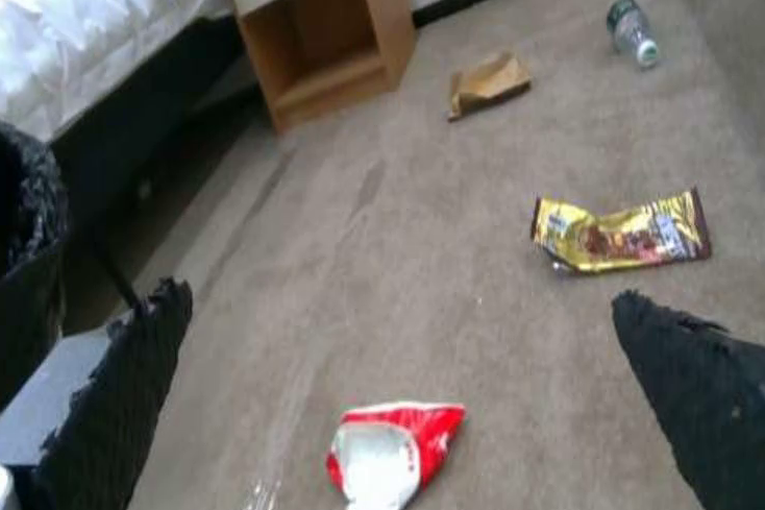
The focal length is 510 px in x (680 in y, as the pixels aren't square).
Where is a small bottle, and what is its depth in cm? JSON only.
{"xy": [634, 30], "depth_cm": 93.4}
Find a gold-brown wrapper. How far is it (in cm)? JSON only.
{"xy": [621, 232], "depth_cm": 64.5}
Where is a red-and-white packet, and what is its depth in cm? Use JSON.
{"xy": [392, 453], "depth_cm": 55.2}
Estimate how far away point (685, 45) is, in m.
0.921
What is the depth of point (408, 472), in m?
0.538
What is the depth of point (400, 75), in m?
1.440
